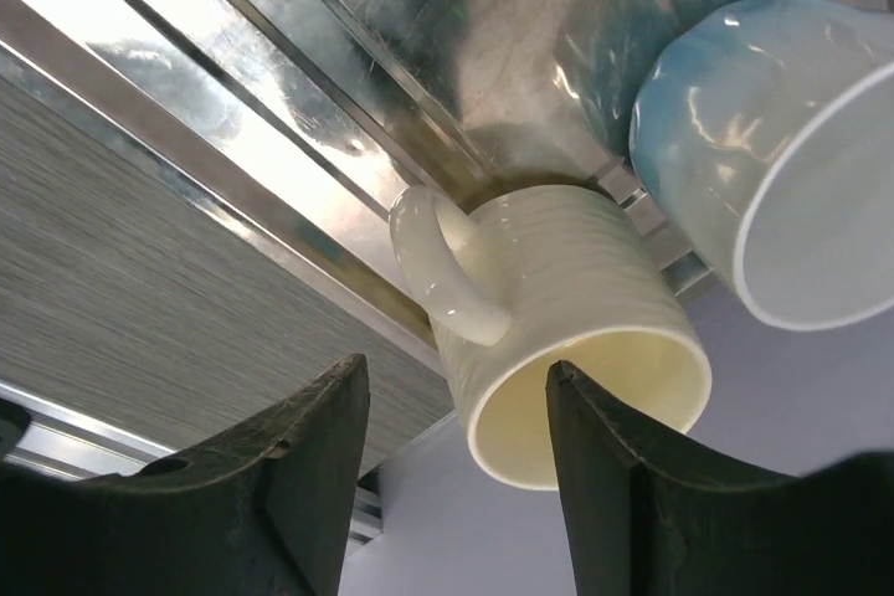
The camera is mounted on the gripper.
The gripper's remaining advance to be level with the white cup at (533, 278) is 44 millimeters.
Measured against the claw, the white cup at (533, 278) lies right.
